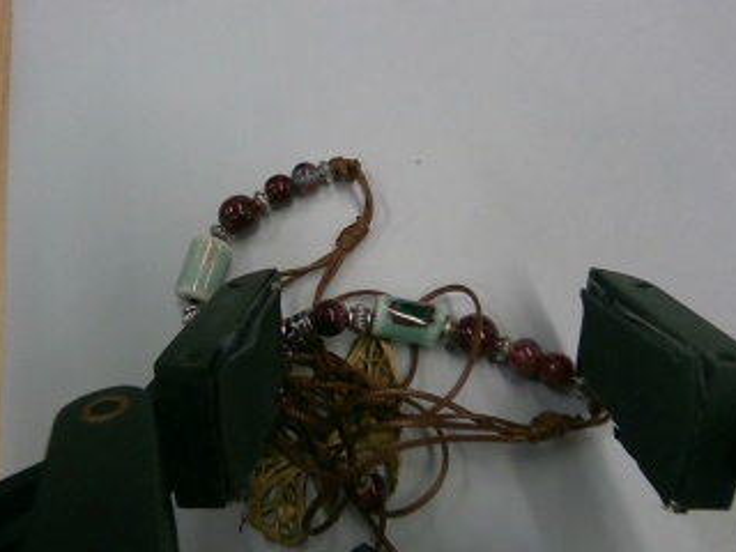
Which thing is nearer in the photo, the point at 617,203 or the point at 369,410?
the point at 369,410

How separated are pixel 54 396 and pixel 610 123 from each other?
16.0cm

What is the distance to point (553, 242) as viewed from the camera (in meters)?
0.126

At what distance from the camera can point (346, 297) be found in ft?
0.396

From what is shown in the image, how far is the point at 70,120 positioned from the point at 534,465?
15.4 centimetres

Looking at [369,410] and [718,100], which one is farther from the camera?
[718,100]

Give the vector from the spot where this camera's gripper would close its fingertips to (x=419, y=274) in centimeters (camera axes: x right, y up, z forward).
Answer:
(-0.1, 0.7, 1.2)

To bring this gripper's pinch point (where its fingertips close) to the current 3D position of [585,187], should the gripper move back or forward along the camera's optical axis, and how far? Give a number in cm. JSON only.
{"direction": "forward", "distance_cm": 2.0}

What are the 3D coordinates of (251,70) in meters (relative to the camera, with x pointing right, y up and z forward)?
(-0.035, 0.062, 0.152)

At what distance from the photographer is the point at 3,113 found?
0.148 metres

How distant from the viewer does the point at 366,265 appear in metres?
0.126

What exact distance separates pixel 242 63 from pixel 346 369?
10.1cm

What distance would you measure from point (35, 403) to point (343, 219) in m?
0.083

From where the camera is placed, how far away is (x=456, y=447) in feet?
0.354

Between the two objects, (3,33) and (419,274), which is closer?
(419,274)

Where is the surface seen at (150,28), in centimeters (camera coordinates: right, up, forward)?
(-6.8, 7.8, 15.9)

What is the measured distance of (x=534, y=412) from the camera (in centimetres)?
11.0

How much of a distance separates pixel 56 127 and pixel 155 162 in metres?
0.033

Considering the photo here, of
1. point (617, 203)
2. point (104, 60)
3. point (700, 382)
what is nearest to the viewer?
point (700, 382)

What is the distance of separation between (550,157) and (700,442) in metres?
0.094

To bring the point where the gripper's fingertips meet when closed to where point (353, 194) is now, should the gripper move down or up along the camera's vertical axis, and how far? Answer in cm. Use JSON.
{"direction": "up", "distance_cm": 2.8}

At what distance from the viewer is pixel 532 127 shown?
14.0 centimetres

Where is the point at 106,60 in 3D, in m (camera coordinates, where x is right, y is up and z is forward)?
(-0.079, 0.066, 0.155)

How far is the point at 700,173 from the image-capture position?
5.21 inches

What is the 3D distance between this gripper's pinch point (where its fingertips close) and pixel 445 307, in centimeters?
1.0

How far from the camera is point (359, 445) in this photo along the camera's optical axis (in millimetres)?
104

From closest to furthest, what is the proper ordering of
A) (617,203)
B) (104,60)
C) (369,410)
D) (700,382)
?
1. (700,382)
2. (369,410)
3. (617,203)
4. (104,60)
